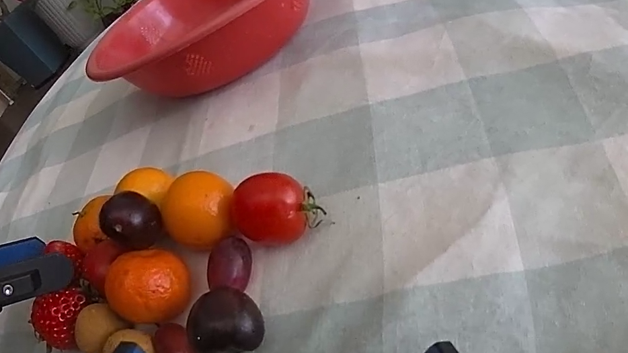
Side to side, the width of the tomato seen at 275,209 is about 32 mm.
